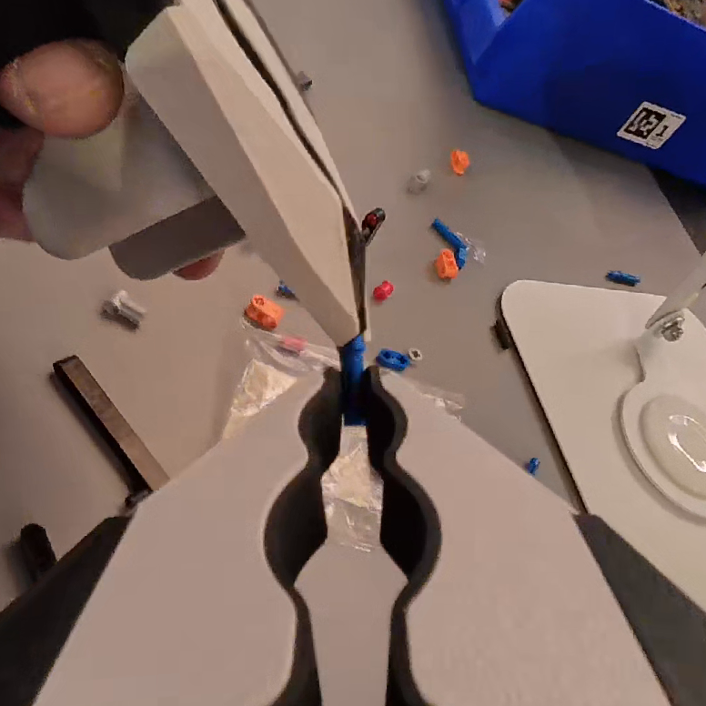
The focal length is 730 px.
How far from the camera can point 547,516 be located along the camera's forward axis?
93mm

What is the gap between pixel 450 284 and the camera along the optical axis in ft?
1.31

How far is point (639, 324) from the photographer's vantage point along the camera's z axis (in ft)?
1.47

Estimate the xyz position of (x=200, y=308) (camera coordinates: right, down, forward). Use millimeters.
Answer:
(-64, -16, 317)

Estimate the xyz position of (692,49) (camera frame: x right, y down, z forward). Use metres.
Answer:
(0.220, -0.190, 0.502)

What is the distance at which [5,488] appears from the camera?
0.24 metres

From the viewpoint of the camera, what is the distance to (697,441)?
15.40 inches

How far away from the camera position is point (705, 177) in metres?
0.61

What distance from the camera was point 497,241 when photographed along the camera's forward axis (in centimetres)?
44.4

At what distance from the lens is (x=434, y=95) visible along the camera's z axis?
0.52 m

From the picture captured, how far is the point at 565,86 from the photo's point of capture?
0.52 m
